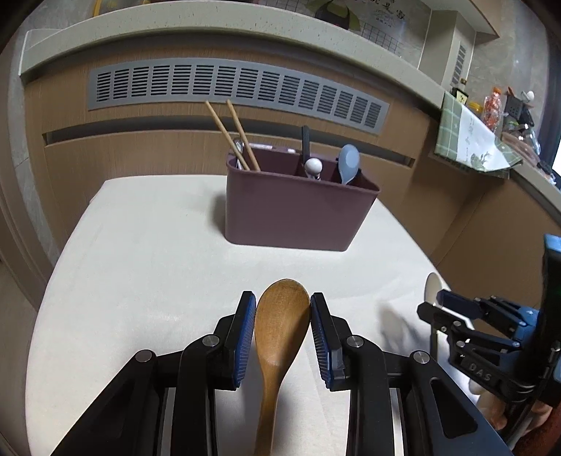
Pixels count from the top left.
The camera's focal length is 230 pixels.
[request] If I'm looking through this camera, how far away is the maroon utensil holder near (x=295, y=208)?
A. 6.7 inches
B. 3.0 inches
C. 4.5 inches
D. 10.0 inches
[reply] D
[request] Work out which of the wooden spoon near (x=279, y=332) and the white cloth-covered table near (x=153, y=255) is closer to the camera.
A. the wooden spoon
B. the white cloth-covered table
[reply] A
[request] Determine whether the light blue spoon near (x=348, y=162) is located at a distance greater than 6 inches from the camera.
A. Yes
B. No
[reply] A
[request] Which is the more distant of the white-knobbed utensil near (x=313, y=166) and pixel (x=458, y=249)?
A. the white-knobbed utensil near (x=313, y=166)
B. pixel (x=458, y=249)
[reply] B
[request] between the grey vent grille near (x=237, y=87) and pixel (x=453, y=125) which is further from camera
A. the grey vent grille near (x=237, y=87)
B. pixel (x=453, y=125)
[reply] B
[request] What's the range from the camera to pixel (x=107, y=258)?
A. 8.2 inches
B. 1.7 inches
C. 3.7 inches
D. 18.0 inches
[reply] A
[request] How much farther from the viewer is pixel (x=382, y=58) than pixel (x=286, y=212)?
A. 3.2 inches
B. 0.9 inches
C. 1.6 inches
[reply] C
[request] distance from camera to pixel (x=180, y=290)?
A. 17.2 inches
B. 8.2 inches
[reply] B
